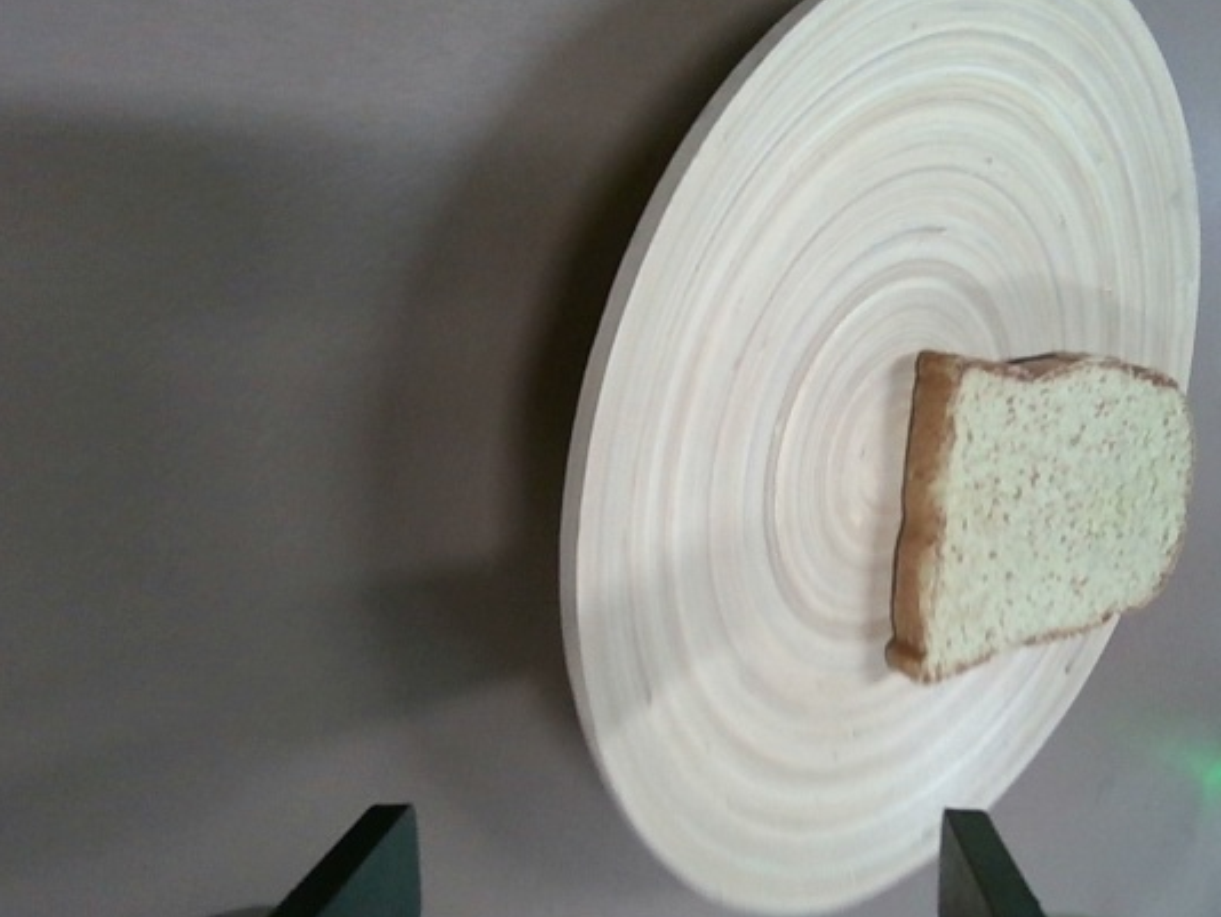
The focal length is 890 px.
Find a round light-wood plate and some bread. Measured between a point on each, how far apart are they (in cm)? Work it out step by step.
Round light-wood plate: pixel (943, 163), depth ≈ 26.6 cm
Bread: pixel (1050, 465), depth ≈ 32.8 cm
Gap across the image ≈ 10.2 cm
Depth gap = 32.8 - 26.6 = 6.2 cm
Total distance = sqrt(gap across the image^2 + depth gap^2) = sqrt(10.2^2 + 6.2^2) = 11.9 cm
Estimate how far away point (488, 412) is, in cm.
21.1
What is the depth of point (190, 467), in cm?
16.9
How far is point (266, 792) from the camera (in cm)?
19.7
